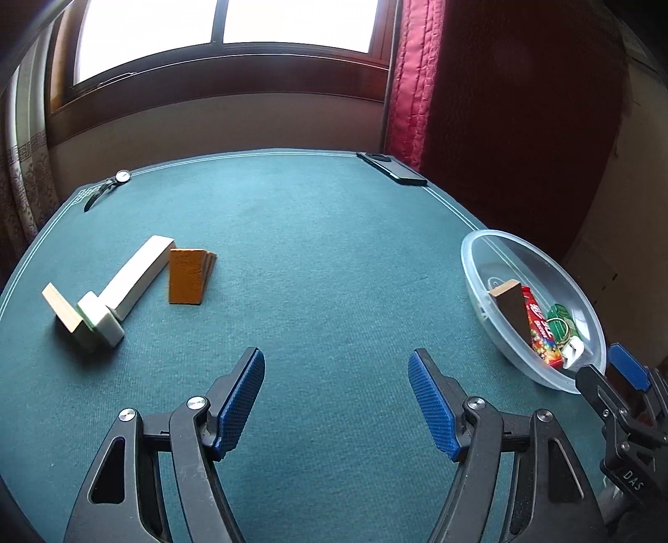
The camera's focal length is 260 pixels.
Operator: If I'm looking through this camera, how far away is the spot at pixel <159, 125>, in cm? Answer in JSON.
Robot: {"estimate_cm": 45}
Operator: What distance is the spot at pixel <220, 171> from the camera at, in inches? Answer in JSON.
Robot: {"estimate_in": 14}
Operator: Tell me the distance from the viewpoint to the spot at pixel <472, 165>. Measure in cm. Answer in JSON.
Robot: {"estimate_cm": 52}
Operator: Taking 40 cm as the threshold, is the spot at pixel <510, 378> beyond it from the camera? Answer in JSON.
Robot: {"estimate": false}
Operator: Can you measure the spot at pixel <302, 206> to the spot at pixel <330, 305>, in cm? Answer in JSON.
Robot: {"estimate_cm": 16}
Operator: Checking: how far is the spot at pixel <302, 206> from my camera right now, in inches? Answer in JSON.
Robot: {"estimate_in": 12}
